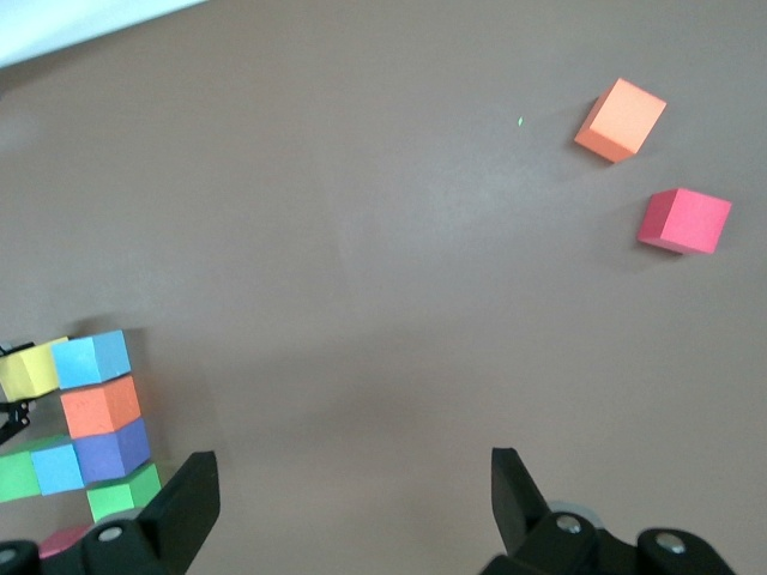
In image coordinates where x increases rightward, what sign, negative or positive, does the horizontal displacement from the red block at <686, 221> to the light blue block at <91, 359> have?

Negative

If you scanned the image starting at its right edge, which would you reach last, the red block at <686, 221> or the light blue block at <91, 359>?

The light blue block

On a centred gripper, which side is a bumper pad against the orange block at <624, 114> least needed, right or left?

Left

